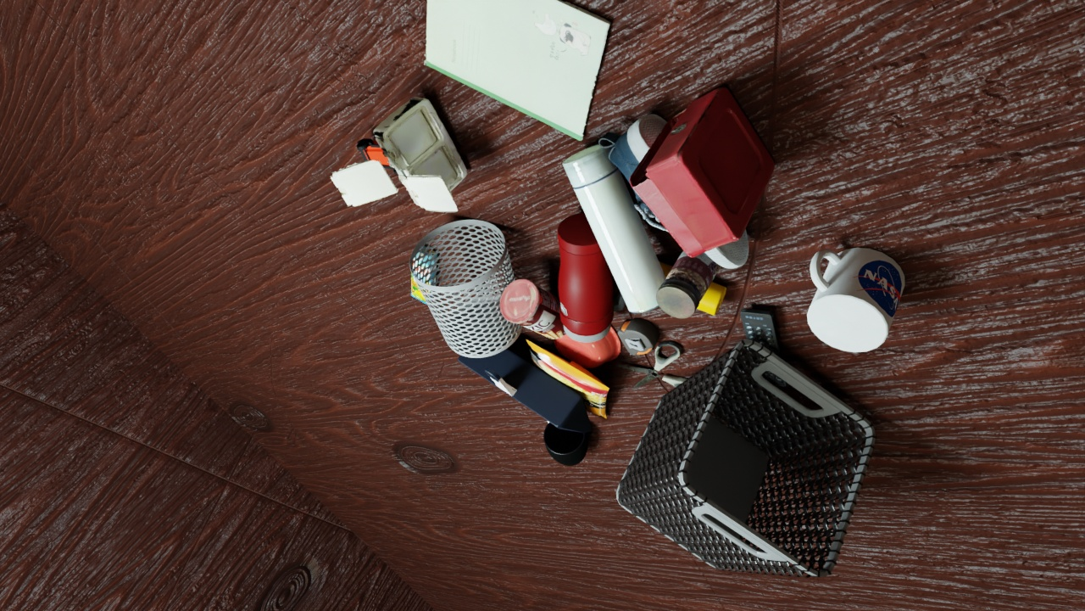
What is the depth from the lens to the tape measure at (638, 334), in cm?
124.5
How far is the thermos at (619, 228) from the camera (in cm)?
104.8
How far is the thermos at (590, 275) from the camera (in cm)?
117.6
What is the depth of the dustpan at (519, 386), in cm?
139.6
